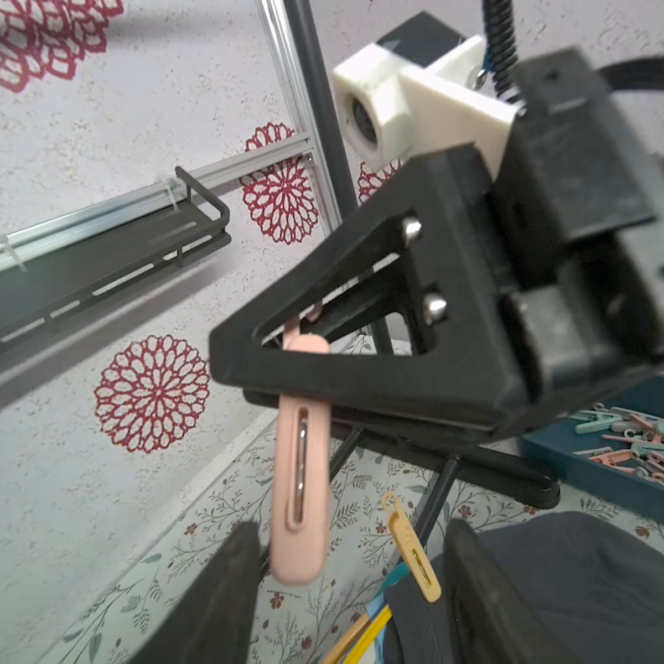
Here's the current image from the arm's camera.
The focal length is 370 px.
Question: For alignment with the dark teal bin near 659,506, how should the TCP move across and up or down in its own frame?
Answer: You'd move 11.8 inches to the right and 8.9 inches down.

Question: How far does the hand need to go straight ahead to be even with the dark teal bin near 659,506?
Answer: Around 7.6 inches forward.

